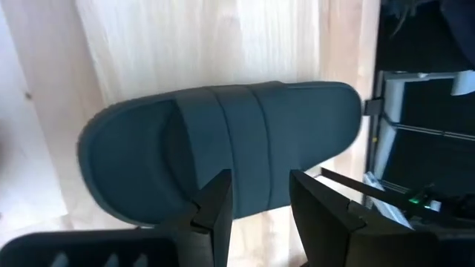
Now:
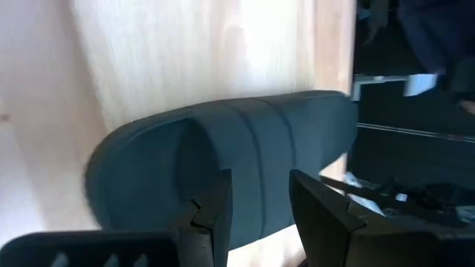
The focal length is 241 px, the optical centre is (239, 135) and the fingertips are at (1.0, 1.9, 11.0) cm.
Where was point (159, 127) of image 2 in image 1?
[141, 107]
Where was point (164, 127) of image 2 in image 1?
[147, 107]
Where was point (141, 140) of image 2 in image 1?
[124, 118]
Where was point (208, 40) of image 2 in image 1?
[200, 29]
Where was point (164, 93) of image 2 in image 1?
[156, 77]
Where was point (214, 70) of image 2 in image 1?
[206, 57]
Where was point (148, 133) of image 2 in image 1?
[129, 111]
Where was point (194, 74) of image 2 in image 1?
[186, 61]
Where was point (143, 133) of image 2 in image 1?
[125, 112]
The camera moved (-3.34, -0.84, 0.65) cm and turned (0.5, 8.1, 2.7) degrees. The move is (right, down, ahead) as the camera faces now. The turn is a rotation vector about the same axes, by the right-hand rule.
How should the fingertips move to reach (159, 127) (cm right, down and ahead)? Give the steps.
Same point in image 1: (141, 107)
Lens distortion: small
Corrected for the turn = (141, 107) rotated by (-0.5, -8.1, -2.7) degrees = (97, 113)
Shift in x = 97 - 159 = -62 px
Pixels from centre = 97 - 239 = -142 px
Depth = (focal length * move right - pixels from centre * move ahead) / shift = (241 * (-3.34) - (-142) * 0.65) / (-62) = (-804.94 - (-92.3)) / (-62) = -712.64 / (-62) = 11.5 cm
Right of the camera = (x - centre x) * depth / focal length = (159 - 239) * 11.5 / 241 = -3.8 cm
Down from the camera = (y - centre y) * depth / focal length = (127 - 135) * 11.5 / 241 = -0.4 cm
From the fingertips = (right, down, depth) - fingertips = (-3.8, -0.4, 11.5) - (1.0, 1.9, 11.0) = (-4.8, -2.3, 0.5) cm
Would the fingertips close on that exact spot? no
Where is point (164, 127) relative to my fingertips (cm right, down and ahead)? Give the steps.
Same point in image 1: (147, 107)
Lens distortion: small
Corrected for the turn = (147, 107) rotated by (-0.5, -8.1, -2.7) degrees = (104, 113)
Shift in x = 104 - 164 = -60 px
Pixels from centre = 104 - 239 = -135 px
Depth = (focal length * move right - pixels from centre * move ahead) / shift = (241 * (-3.34) - (-135) * 0.65) / (-60) = (-804.94 - (-87.75)) / (-60) = -717.19 / (-60) = 12.0 cm
Right of the camera = (x - centre x) * depth / focal length = (164 - 239) * 12.0 / 241 = -3.7 cm
Down from the camera = (y - centre y) * depth / focal length = (127 - 135) * 12.0 / 241 = -0.4 cm
From the fingertips = (right, down, depth) - fingertips = (-3.7, -0.4, 12.0) - (1.0, 1.9, 11.0) = (-4.7, -2.3, 1.0) cm
Would the fingertips close on that exact spot? no
